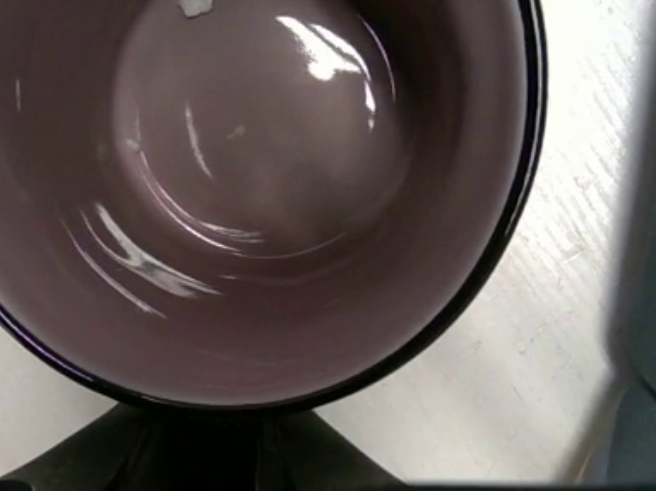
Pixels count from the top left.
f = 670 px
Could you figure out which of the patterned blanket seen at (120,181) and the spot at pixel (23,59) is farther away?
not found
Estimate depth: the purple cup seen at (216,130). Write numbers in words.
sixteen centimetres
